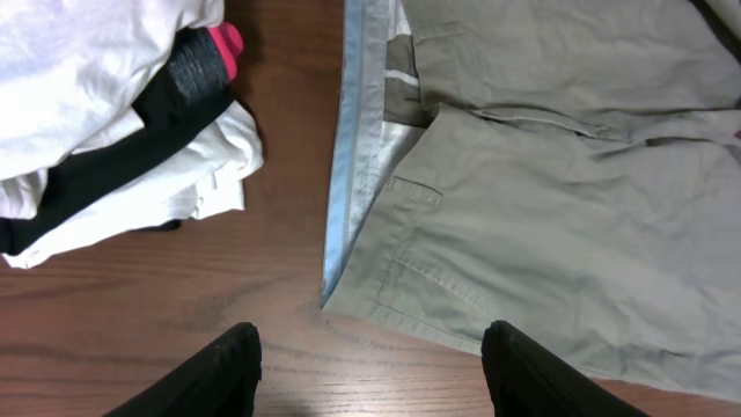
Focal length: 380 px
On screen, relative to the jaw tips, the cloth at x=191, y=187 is higher.
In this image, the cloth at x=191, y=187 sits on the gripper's left.
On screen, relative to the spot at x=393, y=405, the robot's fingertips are higher.
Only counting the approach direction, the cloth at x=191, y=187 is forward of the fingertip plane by 7.9 inches.
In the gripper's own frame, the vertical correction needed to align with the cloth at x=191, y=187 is 1.7 inches down.
